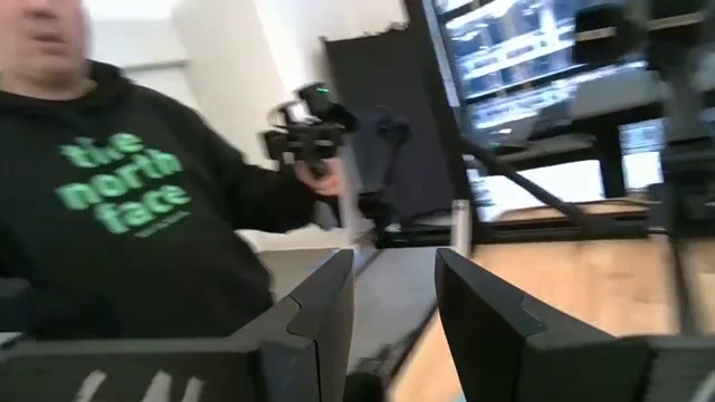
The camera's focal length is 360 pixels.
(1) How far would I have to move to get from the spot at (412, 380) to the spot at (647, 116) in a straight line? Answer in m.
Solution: The distance is about 0.91 m.
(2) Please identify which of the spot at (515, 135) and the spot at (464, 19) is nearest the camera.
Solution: That's the spot at (515, 135).
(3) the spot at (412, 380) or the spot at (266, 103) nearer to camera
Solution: The closer one is the spot at (412, 380).
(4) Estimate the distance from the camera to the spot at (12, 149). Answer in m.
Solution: 0.41 m or so.
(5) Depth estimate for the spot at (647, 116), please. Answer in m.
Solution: The spot at (647, 116) sits about 0.92 m away.
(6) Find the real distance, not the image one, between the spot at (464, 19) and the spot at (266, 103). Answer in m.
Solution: About 2.03 m.
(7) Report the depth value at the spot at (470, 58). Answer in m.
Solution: I'd estimate 3.56 m.
